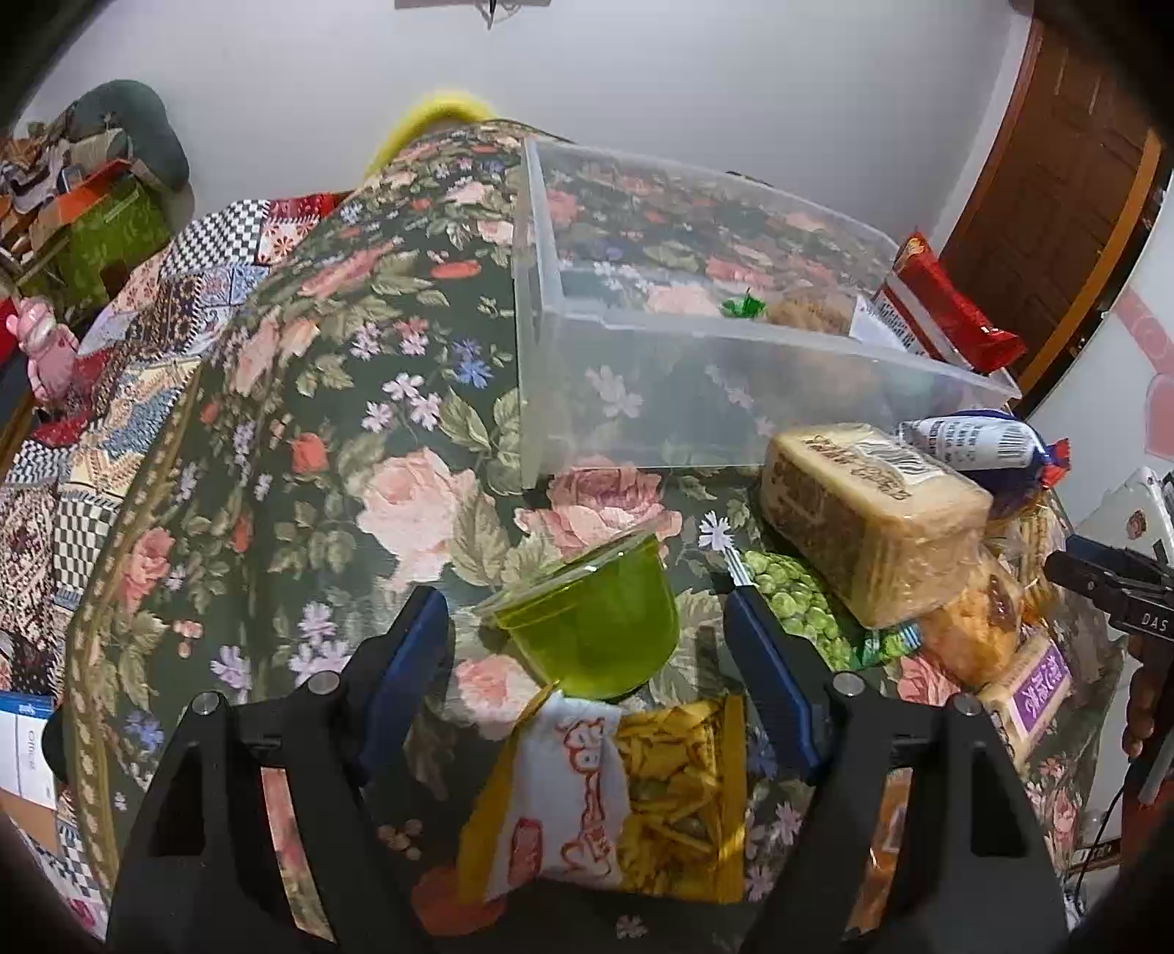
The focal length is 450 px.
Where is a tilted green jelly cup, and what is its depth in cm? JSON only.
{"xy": [595, 624], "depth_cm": 10.7}
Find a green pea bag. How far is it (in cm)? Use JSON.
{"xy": [800, 610], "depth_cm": 11.9}
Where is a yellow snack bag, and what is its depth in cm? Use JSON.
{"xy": [661, 800], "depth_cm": 8.9}
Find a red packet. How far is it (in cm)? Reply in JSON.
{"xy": [947, 301], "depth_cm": 17.5}
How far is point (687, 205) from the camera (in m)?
0.218
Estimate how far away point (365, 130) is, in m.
0.869
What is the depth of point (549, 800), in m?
0.080
